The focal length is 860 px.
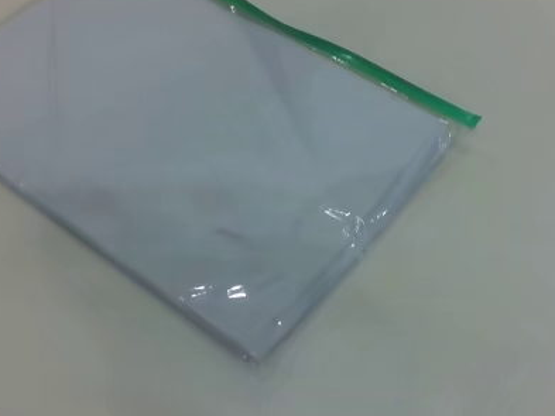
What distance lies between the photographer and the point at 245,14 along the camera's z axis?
650mm

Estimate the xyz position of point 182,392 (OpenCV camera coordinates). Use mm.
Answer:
(-54, 105, 483)

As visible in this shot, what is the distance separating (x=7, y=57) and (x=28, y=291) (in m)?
0.188

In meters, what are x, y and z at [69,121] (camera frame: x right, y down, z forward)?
(-0.139, -0.058, 0.585)

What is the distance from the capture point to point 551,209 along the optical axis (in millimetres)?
570

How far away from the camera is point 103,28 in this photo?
63.4cm

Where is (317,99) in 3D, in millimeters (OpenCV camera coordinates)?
(28, -76, 608)

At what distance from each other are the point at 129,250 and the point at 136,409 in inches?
4.09

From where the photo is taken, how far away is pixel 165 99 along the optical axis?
1.970 feet

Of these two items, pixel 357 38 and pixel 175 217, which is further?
pixel 357 38

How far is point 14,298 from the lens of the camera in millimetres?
510

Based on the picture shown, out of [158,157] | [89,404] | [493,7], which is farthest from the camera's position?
[493,7]

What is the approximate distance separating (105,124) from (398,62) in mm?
216

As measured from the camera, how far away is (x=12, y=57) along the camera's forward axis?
24.14 inches

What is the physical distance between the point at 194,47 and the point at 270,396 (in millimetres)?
272

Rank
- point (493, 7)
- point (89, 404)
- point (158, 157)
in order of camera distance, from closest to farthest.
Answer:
1. point (89, 404)
2. point (158, 157)
3. point (493, 7)

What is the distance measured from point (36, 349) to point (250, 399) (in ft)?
0.417

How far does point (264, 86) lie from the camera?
2.008 ft

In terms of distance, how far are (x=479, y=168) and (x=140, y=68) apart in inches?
9.68

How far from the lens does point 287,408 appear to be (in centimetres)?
48.2

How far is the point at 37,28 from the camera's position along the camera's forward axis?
62.9 centimetres

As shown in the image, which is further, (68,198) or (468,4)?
(468,4)

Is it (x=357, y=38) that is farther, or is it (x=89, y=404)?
(x=357, y=38)
